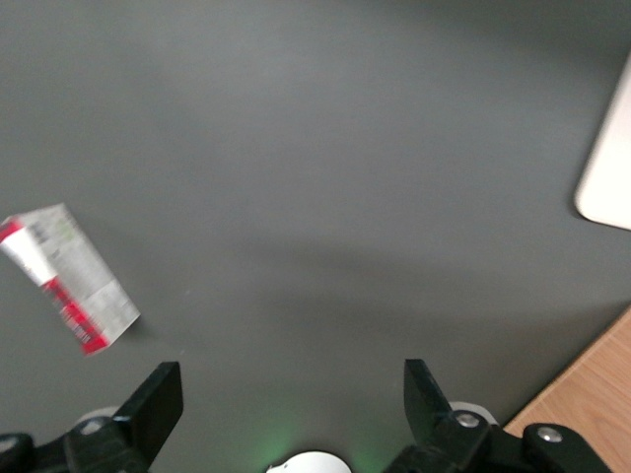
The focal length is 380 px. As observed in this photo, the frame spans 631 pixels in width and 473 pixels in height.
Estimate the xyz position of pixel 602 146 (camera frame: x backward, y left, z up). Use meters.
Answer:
(-0.565, -0.423, 0.142)

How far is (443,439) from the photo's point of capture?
3.80 inches

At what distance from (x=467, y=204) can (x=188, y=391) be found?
22.61 inches

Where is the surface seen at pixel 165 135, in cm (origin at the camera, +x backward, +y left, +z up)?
(-56.1, 22.6, 15.6)

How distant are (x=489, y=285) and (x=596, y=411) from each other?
0.237 m

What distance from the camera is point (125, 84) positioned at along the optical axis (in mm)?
542

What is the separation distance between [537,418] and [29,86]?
37.28 inches

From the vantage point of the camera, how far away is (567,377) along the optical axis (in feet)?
2.120

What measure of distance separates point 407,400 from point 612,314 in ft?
2.233

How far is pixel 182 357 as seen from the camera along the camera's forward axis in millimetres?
662

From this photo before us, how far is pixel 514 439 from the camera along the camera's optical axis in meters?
0.103

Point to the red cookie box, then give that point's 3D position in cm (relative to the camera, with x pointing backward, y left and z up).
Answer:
(70, 280), at (-53.7, 35.0, -5.5)

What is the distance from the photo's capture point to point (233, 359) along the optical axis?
663 millimetres

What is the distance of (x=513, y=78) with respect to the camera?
0.541 m

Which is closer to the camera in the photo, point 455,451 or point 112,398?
point 455,451

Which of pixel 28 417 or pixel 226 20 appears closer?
pixel 226 20

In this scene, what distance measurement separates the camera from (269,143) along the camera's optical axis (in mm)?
564

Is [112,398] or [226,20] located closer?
[226,20]

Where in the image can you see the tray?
(606, 168)
